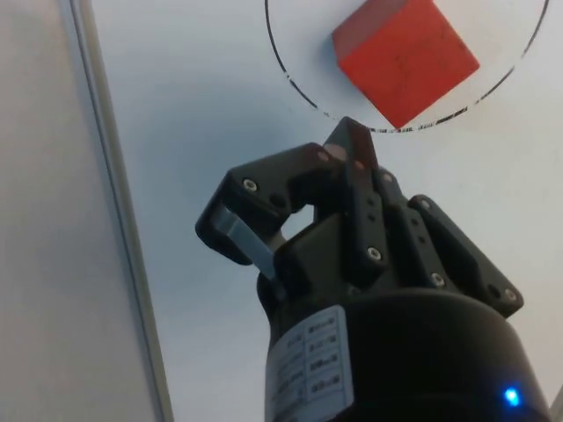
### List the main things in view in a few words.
Black gripper, red cube, drawn circle, white surface, metallic edge strip

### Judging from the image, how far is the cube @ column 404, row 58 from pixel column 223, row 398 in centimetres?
I get 37.3 cm.

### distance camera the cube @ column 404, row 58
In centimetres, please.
I'd estimate 25.1 cm.

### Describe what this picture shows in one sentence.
A black robotic gripper reaches over a whiteboard-like surface toward a red cube that sits inside a drawn black circle.

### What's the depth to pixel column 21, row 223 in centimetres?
38.8 cm or so.

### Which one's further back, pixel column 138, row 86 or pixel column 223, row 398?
Pixel column 223, row 398 is the more distant one.

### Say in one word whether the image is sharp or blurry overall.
Sharp

